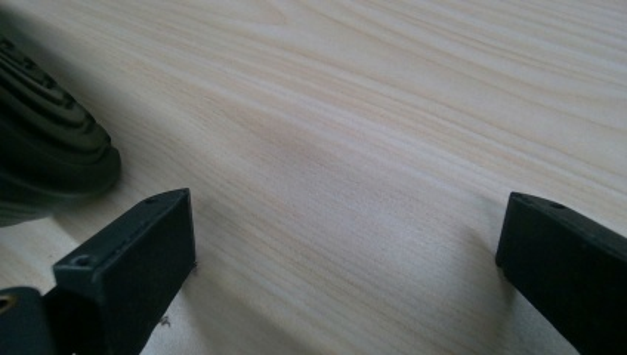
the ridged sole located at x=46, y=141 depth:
7.9 cm
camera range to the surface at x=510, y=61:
13.8 cm
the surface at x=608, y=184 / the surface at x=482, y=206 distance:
4.7 cm
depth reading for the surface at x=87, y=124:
10.0 cm
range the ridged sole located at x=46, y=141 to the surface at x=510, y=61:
16.8 cm
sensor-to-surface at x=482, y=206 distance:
10.9 cm
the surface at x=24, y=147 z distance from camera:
7.2 cm
